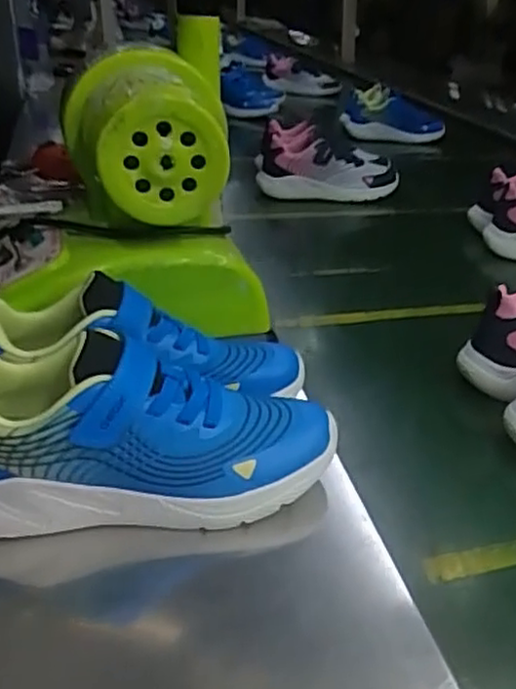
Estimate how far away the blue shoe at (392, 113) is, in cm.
157.0
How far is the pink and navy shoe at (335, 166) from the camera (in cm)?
113.9
